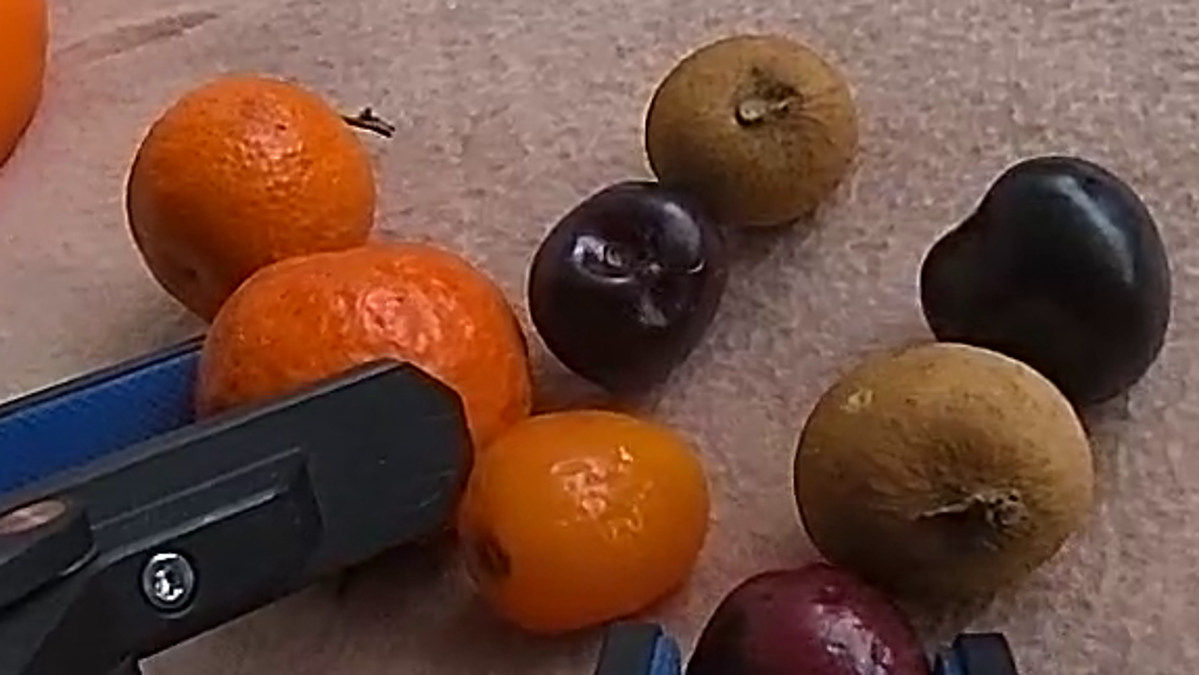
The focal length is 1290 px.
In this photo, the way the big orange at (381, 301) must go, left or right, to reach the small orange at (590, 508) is right.
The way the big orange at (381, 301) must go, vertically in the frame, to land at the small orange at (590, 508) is down.
